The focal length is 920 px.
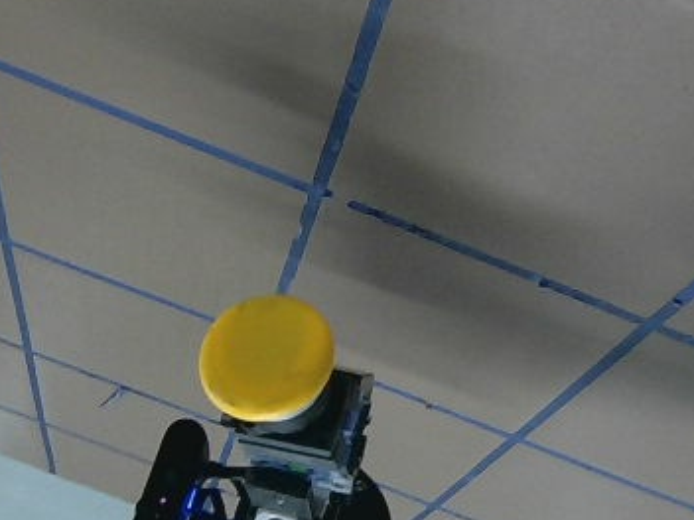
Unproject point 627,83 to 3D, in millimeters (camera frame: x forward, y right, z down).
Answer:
(452, 138, -87)

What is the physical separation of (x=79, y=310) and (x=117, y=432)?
0.315 meters

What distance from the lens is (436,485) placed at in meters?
0.961

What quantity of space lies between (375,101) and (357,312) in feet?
0.781

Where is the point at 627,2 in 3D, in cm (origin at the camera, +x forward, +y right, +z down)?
(41.4, 12.7, -11.6)

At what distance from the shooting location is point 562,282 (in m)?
0.601

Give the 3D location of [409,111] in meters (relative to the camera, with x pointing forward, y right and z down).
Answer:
(0.515, 0.035, -0.083)

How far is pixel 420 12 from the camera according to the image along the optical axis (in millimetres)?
455

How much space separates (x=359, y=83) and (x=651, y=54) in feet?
0.513

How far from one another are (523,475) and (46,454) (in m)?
0.749

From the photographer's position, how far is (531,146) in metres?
0.507

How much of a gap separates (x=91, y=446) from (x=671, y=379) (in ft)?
2.677

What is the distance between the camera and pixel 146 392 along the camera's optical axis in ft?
3.271

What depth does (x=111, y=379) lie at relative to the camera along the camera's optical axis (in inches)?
39.21

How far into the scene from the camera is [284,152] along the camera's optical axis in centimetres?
57.9

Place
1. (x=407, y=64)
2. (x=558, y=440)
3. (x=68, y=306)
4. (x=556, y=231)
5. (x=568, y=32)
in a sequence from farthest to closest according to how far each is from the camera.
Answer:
1. (x=68, y=306)
2. (x=558, y=440)
3. (x=556, y=231)
4. (x=407, y=64)
5. (x=568, y=32)

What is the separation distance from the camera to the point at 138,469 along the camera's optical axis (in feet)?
4.059

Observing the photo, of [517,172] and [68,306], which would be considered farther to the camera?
[68,306]

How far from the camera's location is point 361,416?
393 millimetres

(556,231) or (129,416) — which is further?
(129,416)

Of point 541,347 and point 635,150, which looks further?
point 541,347

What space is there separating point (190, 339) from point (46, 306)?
6.00 inches

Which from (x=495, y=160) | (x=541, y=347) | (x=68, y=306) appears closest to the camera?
(x=495, y=160)
